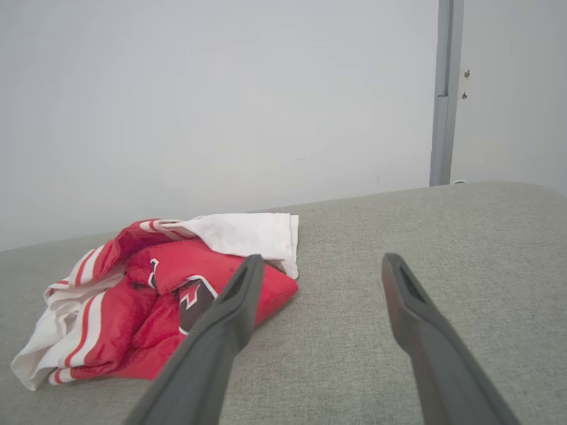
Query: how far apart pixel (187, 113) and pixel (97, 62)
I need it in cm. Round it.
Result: Around 15 centimetres, point to point.
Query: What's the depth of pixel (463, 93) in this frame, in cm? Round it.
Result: The camera is 54 centimetres from pixel (463, 93).
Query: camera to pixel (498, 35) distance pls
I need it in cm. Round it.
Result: The depth is 49 centimetres.
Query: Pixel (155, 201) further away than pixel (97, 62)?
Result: Yes.
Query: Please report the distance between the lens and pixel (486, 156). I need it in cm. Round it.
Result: Around 60 centimetres.
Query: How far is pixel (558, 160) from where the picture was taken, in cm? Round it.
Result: The depth is 60 centimetres.
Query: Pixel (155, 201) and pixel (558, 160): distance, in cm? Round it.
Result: About 90 centimetres, straight-line.
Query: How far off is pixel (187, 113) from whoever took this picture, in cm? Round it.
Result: Somewhere near 54 centimetres.
